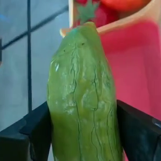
Query: The red bin located at (136, 67) is how far from the camera? Roughly is fine. Answer in a sentence.
Result: The camera sees the red bin located at (136, 67) at a depth of 23cm.
Query: The green cucumber located at (82, 103) is how far from the camera? Roughly is fine. Answer in a sentence.
Result: The camera sees the green cucumber located at (82, 103) at a depth of 7cm.
Query: The spot at pixel (3, 36) is how far from the camera? Roughly is fine. Answer in a sentence.
Result: The camera sees the spot at pixel (3, 36) at a depth of 226cm.
Query: The spot at pixel (124, 9) is how far from the camera? Roughly is fine. Answer in a sentence.
Result: The camera sees the spot at pixel (124, 9) at a depth of 20cm.
Query: The spot at pixel (108, 66) is how far from the camera? Roughly is fine. Answer in a sentence.
Result: The camera sees the spot at pixel (108, 66) at a depth of 9cm.
Query: The spot at pixel (104, 45) is how far from the camera? Roughly is fine. Answer in a sentence.
Result: The camera sees the spot at pixel (104, 45) at a depth of 22cm.
Query: Camera-wise, the spot at pixel (142, 37) or the spot at pixel (70, 113), which is closer? Answer in a sentence.
Result: Between the spot at pixel (142, 37) and the spot at pixel (70, 113), the one more in the foreground is the spot at pixel (70, 113).
